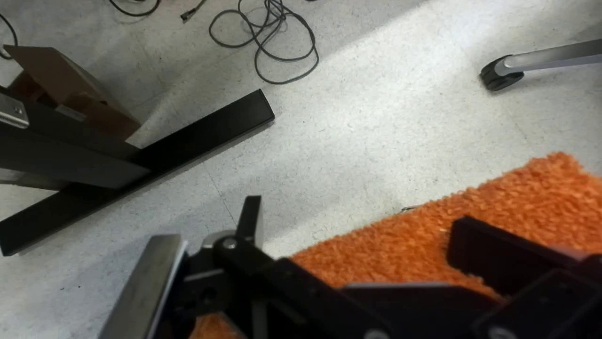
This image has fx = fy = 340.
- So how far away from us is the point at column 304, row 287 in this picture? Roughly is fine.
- That's 8 cm.
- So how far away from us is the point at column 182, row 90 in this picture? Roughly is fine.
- That's 76 cm.
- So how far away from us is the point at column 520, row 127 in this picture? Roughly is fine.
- That's 73 cm.
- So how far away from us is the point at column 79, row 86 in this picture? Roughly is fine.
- That's 60 cm.
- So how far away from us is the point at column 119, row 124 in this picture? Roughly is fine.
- That's 70 cm.
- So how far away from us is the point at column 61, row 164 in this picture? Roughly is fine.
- That's 49 cm.
